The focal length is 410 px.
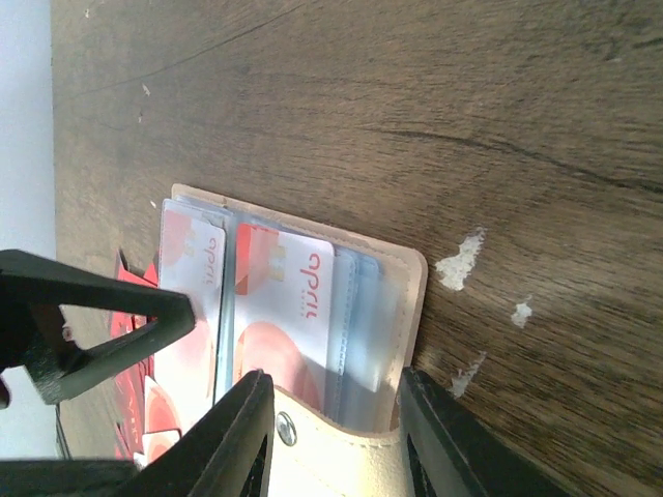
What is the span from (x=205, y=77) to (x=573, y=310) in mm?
176

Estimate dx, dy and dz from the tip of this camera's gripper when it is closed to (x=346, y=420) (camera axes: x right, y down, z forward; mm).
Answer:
(3, 13, 15)

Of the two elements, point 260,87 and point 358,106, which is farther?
point 260,87

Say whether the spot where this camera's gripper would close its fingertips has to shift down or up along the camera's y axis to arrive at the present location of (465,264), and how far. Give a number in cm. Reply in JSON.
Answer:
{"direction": "up", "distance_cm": 3.1}

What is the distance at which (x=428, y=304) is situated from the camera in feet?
0.324

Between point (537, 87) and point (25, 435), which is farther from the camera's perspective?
point (25, 435)

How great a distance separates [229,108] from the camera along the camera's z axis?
0.556 feet

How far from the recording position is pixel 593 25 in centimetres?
7.0

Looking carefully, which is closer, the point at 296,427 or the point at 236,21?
the point at 296,427

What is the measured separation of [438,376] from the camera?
0.319 ft

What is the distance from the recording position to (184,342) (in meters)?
0.186

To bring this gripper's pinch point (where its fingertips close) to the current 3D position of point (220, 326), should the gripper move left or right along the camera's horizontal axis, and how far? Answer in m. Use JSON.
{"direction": "left", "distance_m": 0.045}

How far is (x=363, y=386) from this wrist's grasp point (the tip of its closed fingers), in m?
0.013

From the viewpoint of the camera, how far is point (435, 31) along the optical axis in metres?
0.093

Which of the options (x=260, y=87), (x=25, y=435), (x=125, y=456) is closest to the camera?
(x=260, y=87)

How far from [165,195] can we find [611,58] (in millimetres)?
216

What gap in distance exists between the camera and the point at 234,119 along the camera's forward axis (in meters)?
0.167

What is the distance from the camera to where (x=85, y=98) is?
0.380 meters

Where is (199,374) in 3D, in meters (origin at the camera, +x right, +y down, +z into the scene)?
(-0.057, 0.056, 0.177)

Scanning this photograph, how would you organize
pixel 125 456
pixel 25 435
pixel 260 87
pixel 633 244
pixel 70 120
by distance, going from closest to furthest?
pixel 633 244 < pixel 260 87 < pixel 125 456 < pixel 70 120 < pixel 25 435

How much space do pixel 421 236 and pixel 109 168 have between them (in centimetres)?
30.8

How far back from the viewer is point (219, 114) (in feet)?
0.581

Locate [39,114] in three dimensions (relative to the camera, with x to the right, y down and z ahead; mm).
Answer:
(-413, -191, 570)

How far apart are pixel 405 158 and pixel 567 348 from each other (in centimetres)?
5.5

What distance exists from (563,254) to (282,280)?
0.079 meters

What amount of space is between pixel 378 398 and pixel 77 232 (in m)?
0.451

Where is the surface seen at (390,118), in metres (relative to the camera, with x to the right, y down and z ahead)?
(0.016, -0.034, 0.105)
